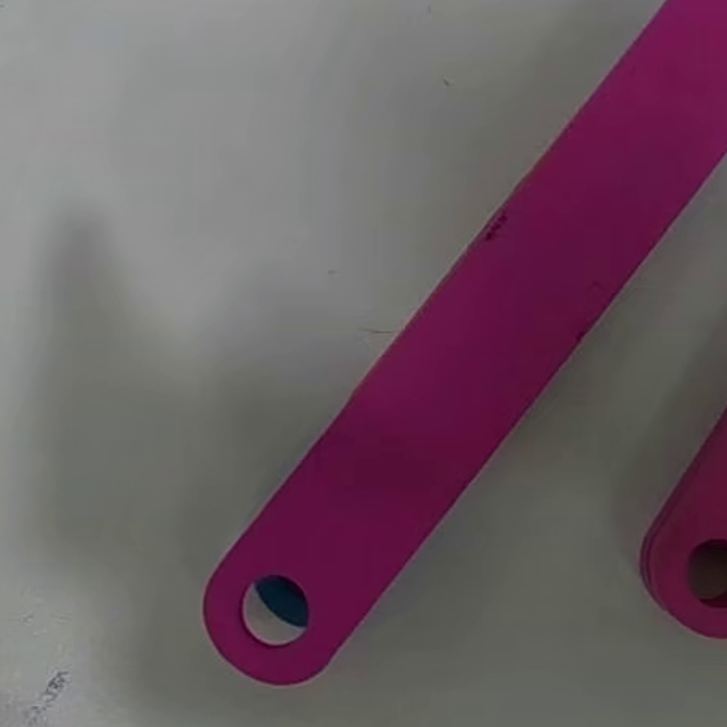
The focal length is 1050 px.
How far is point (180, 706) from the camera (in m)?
0.15
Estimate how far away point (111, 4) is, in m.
0.17
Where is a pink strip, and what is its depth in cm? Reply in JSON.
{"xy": [502, 322], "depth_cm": 14.1}
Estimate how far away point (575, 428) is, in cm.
15.0
